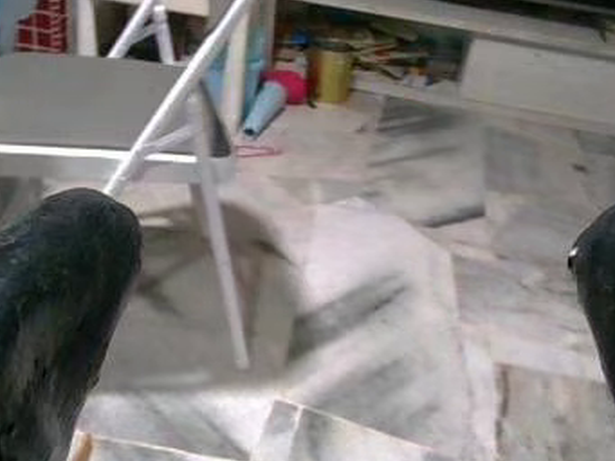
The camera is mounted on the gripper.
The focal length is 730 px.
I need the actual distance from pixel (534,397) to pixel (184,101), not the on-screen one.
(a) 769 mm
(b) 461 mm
a
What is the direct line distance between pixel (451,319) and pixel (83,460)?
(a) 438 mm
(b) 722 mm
b
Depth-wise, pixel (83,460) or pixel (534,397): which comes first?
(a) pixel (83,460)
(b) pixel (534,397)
a
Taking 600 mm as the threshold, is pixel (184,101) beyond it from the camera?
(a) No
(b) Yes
b
